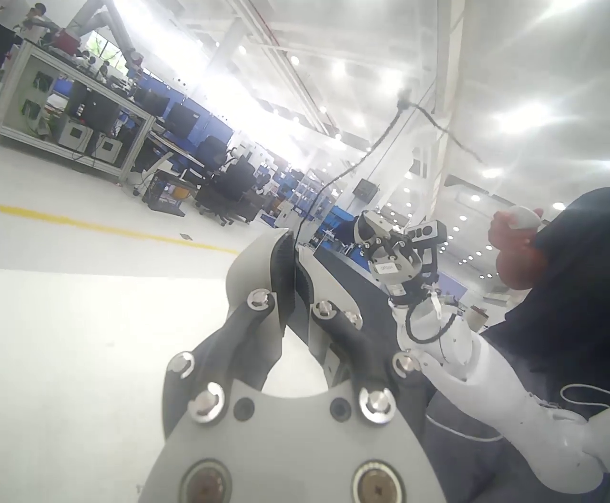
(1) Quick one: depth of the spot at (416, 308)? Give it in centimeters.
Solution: Roughly 35 cm.
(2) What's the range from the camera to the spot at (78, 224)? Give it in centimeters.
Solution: Roughly 159 cm.
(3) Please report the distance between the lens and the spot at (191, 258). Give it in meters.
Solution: Roughly 2.17 m.
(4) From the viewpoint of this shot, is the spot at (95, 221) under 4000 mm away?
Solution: Yes.
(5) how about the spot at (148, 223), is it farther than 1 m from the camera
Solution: Yes.
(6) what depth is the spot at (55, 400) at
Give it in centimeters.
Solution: Roughly 24 cm.
